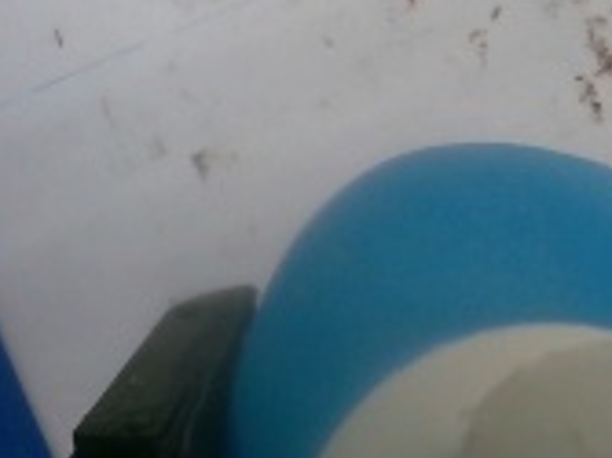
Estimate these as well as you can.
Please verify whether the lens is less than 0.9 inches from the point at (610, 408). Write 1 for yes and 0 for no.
0
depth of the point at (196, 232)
9.5 inches
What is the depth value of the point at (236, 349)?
3.6 inches
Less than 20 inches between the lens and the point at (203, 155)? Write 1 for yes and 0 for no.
1
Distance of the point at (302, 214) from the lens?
9.4 inches
